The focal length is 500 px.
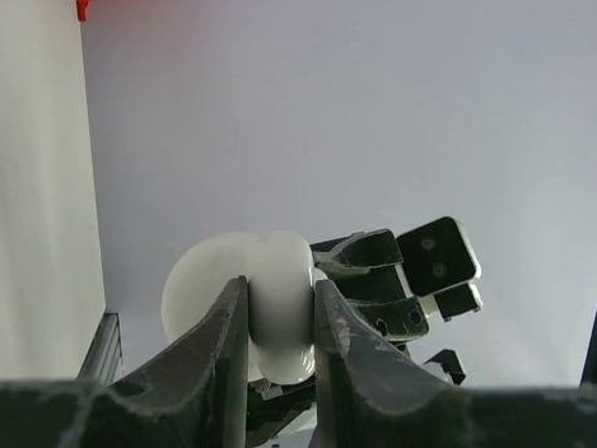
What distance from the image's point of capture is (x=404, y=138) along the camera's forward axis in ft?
2.621

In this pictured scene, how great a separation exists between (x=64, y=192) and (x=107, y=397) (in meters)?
0.553

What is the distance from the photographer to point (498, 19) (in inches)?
30.32

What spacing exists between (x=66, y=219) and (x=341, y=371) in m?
0.520

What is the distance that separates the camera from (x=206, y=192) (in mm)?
766

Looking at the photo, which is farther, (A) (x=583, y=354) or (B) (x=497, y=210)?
(A) (x=583, y=354)

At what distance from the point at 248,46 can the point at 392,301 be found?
53.9 cm

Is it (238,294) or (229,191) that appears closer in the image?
(238,294)

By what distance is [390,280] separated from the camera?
286 mm

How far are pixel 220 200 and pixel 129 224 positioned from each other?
0.476ft

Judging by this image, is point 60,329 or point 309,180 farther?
point 309,180

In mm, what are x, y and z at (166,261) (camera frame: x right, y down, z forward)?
(-212, 60, 789)

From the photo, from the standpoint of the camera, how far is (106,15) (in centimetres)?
66.4

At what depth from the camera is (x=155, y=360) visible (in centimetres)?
8.5

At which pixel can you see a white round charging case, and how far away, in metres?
(279, 306), 0.141 metres

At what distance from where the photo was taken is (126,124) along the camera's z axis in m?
0.712

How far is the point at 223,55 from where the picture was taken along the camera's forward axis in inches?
27.89

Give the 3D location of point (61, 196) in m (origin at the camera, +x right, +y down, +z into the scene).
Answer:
(-0.250, -0.029, 0.517)
